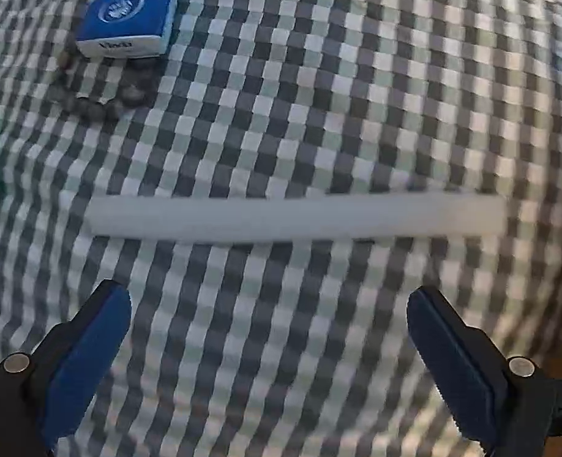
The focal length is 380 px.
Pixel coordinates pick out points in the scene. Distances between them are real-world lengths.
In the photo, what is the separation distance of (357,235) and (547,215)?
107 millimetres

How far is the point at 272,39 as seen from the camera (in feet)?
0.599

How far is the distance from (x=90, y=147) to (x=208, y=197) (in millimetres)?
76

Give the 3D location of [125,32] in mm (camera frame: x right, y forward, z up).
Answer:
(-79, 161, 97)

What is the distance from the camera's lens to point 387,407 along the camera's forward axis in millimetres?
172

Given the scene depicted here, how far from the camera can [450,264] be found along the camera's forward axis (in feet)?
0.563

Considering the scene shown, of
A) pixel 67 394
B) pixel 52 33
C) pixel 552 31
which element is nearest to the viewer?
pixel 67 394

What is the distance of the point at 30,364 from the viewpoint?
0.223ft

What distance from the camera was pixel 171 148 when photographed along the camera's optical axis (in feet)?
0.606

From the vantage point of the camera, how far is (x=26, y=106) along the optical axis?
193 millimetres

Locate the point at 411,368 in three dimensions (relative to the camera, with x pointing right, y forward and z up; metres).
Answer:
(0.065, 0.172, -0.071)

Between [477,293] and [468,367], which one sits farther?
[477,293]

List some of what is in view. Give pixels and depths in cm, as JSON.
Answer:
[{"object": "stick", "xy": [299, 217], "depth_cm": 17.9}]

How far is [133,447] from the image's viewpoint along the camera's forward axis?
0.181m

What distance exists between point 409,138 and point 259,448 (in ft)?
0.579

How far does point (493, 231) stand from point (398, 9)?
5.13 inches

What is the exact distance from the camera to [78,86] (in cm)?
19.1
